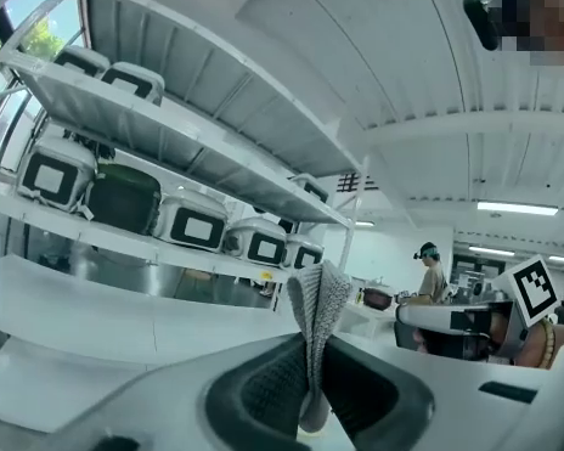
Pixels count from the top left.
Operator: If I'm looking through this camera, how far away is the spot at 410,260 (feet)?
Robot: Looks like 13.1 feet.
Operator: Depth to the grey cloth at 317,299, please. Report lengths in feet.
Robot: Approximately 0.3 feet.
Operator: From the camera's point of view, is the spot at 384,145 more than 17 feet away?
Robot: No.
Operator: The spot at 434,349 — depth (feet)?
Robot: Roughly 0.5 feet.
